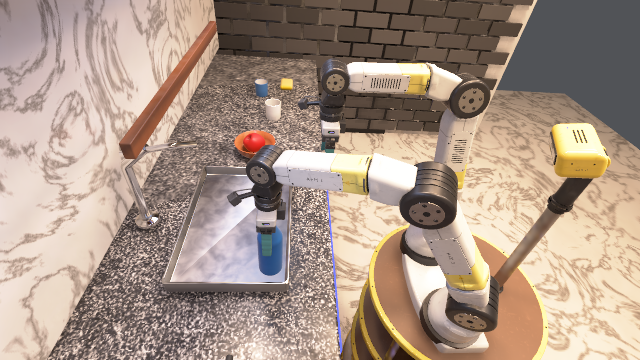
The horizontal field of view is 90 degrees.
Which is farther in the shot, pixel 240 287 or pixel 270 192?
pixel 240 287

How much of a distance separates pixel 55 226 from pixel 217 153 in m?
0.791

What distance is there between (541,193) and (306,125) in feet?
7.859

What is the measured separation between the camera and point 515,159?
3.285 m

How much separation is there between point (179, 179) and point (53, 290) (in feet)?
2.114

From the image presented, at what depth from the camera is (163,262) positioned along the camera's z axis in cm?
107.2

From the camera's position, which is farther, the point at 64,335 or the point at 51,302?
the point at 64,335

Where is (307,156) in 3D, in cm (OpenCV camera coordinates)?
(-2.6, -4.9, 67.3)

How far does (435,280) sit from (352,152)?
2.202m

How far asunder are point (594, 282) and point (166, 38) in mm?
3014

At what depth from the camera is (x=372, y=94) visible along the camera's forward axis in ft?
10.278

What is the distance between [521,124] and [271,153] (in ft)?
13.382

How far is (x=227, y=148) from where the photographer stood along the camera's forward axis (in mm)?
1571

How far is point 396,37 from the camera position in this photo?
109.78 inches

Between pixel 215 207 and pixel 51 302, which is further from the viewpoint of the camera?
pixel 215 207

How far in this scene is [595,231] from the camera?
2.596 meters

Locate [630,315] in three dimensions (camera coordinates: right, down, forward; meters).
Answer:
(1.980, 0.864, 2.055)

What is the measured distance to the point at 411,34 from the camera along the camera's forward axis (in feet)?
9.111

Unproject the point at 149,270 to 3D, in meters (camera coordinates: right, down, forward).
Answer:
(-0.554, 0.294, 1.047)

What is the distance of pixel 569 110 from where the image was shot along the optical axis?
424.1 cm

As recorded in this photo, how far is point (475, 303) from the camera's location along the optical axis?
29.93 inches

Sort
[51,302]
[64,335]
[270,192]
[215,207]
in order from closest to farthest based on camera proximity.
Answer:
[270,192] < [51,302] < [64,335] < [215,207]

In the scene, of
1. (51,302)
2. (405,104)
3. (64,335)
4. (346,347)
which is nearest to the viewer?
(51,302)
